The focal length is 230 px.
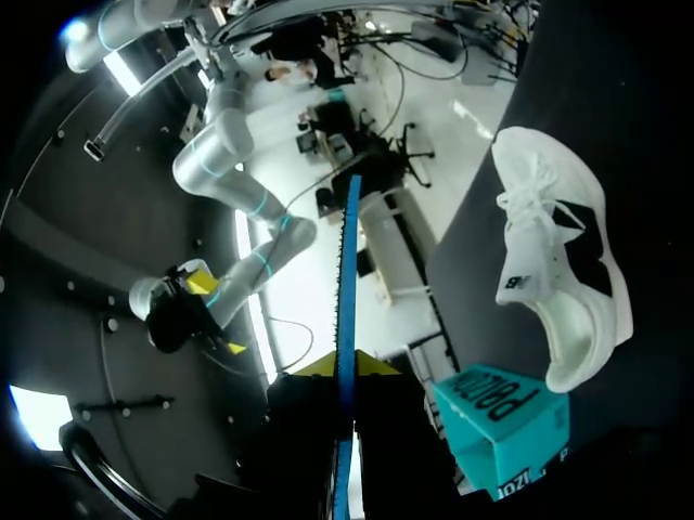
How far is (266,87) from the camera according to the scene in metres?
3.76

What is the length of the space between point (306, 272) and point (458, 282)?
291.5 centimetres

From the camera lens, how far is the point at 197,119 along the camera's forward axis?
102.47 inches

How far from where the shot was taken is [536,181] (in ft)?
0.49

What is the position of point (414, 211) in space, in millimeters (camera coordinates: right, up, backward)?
(866, 701, -2821)

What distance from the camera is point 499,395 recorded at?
317 mm

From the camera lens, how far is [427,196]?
2267 millimetres

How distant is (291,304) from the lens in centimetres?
324.5

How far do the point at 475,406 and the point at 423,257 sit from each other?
2943mm

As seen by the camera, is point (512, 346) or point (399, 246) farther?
point (399, 246)

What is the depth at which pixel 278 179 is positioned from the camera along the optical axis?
12.977 feet

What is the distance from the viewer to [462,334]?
644 millimetres

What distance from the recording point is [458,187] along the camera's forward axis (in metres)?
1.63

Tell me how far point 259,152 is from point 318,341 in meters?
4.03

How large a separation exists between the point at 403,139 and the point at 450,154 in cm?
60.1

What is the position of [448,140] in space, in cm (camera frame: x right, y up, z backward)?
(77.4, 96.8, -145.1)

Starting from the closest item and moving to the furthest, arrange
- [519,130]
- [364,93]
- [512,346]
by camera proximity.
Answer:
[519,130], [512,346], [364,93]

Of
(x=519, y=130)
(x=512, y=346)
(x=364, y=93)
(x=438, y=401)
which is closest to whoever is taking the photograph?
(x=519, y=130)

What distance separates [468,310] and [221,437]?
126.99 inches

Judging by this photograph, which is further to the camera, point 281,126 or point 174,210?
point 281,126

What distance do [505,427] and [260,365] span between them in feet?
9.71

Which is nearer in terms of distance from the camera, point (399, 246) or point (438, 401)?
point (438, 401)

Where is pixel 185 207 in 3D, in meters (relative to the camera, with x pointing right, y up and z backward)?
(-2.760, 1.000, -3.111)
